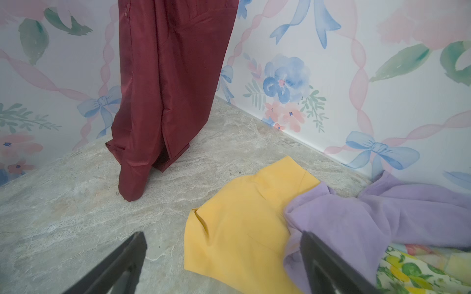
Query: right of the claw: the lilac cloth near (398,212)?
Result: Yep
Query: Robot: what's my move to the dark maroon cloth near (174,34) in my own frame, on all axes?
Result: Left 7.0 centimeters, up 11.8 centimeters, forward 23.0 centimeters
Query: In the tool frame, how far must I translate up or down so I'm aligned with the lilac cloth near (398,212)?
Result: Down 15.3 centimeters
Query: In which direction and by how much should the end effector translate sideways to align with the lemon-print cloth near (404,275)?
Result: Right 28.8 centimeters
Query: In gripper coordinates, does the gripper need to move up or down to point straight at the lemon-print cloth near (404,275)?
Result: Down
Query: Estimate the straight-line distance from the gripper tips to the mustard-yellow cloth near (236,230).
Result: 20.4 centimeters
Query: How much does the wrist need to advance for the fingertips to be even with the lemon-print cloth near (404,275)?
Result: 8.2 centimeters
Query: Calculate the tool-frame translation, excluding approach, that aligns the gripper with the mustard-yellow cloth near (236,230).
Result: Right 2.4 centimeters, down 15.7 centimeters
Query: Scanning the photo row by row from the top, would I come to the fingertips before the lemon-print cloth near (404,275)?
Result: Yep
